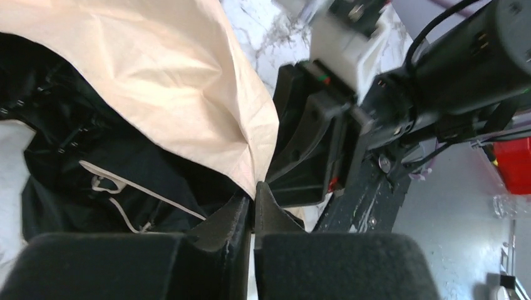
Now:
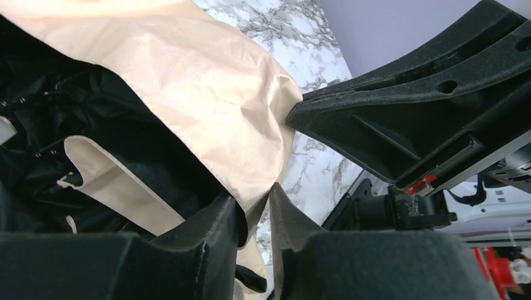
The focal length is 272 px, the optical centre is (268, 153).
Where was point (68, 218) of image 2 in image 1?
[111, 200]
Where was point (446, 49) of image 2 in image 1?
moved
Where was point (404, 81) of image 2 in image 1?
moved
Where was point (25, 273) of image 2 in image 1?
on the gripper
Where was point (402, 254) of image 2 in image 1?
on the gripper
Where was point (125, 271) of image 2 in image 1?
on the gripper
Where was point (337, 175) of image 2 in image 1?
hidden
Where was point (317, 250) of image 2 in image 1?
on the gripper
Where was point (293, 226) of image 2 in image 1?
on the gripper
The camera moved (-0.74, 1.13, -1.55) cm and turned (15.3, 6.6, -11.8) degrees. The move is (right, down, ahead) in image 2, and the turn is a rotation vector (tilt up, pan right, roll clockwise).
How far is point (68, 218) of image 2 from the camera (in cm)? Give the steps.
Same point in image 1: (111, 200)
Lens distortion: small
Corrected for the turn = (111, 200) rotated by (-15.3, -6.6, 11.8) degrees = (36, 244)
Disparity in x = 36 - 68 = -32 px
Pixels from centre = 36 - 268 = -232 px
Depth = (focal length · move right - pixels from centre · move ahead) / disparity = (272 · (-0.74) - (-232) · (-1.55)) / (-32) = (-201.28 - 359.6) / (-32) = -560.88 / (-32) = 17.5 cm
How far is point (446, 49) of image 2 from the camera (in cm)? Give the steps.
Same point in image 1: it moved, so can't triangulate
Depth by eye ≈ 14.4 cm
